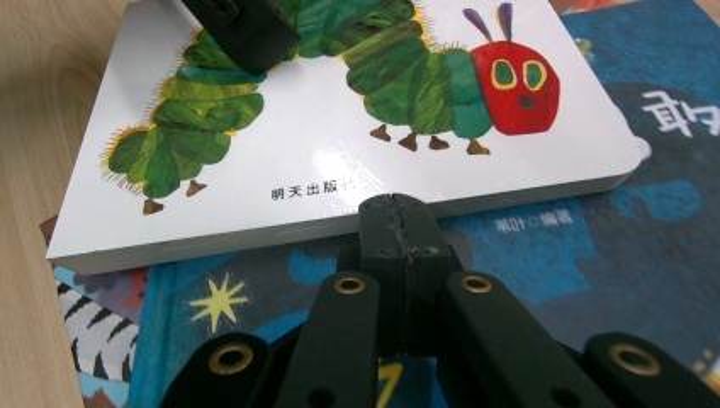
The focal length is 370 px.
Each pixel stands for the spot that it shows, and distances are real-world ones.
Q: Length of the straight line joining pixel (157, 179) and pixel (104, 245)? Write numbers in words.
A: Two centimetres.
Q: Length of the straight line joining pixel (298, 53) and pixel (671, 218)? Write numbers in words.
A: Thirteen centimetres.
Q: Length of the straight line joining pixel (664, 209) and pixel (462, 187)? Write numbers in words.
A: Seven centimetres.
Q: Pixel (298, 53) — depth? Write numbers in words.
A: Thirteen centimetres.
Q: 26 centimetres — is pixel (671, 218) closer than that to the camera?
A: Yes.
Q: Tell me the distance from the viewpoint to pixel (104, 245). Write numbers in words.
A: Ten centimetres.
